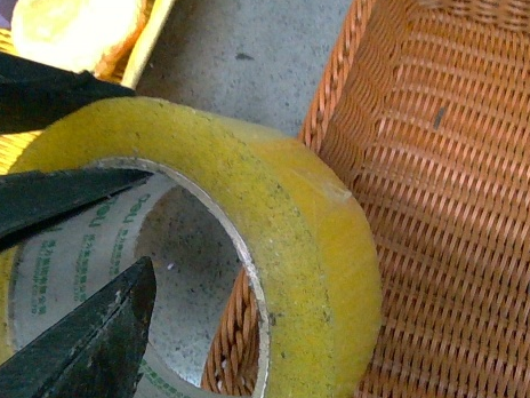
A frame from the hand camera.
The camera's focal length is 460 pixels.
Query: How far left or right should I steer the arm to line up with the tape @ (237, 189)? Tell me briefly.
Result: Taken left-right from the claw, the tape @ (237, 189) is located 0.9 in left.
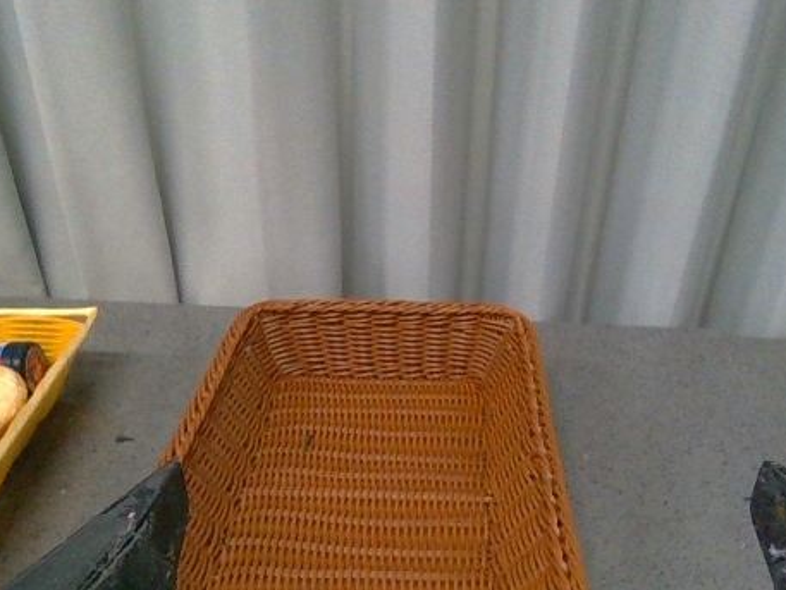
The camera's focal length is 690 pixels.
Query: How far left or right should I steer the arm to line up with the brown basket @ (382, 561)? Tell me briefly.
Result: Taken left-right from the claw, the brown basket @ (382, 561) is located 0.8 in left.
